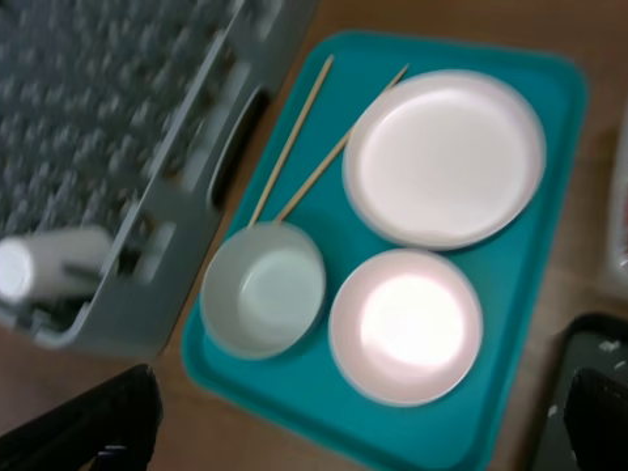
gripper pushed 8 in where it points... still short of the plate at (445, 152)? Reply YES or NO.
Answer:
YES
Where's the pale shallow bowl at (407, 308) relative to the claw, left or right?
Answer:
Right for the pale shallow bowl at (407, 308).
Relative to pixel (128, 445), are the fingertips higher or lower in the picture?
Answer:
The fingertips are higher in the picture.
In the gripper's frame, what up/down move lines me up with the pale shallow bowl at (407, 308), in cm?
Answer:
Shift 14 cm down.
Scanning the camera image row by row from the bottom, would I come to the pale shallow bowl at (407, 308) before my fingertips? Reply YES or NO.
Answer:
NO.
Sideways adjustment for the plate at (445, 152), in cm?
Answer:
About 8 cm to the right.
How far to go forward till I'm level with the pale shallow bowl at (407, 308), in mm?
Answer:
I'd say 238 mm.
